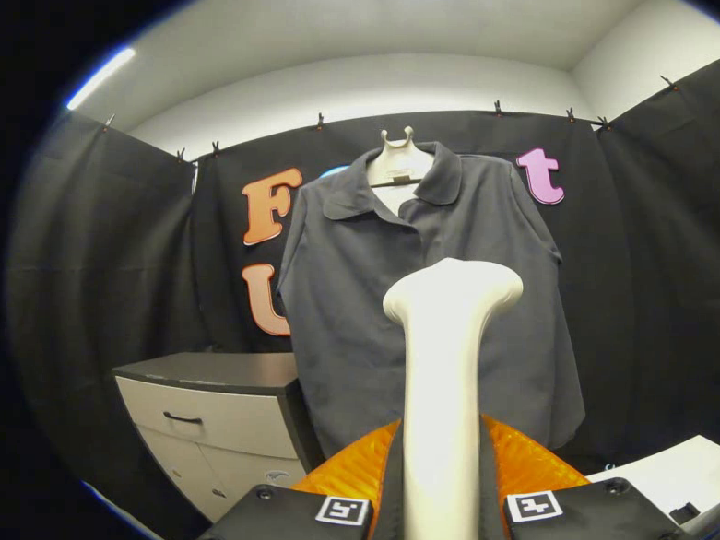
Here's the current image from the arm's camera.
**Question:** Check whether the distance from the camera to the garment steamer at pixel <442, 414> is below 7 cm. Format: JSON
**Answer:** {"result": false}

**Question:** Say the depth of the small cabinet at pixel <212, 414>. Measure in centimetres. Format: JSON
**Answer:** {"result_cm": 47}

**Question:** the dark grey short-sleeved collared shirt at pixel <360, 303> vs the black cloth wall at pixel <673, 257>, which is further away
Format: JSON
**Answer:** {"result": "black cloth wall"}

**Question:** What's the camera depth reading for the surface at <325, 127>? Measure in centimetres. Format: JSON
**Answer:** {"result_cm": 126}

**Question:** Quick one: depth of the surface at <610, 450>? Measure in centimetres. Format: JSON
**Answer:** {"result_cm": 73}

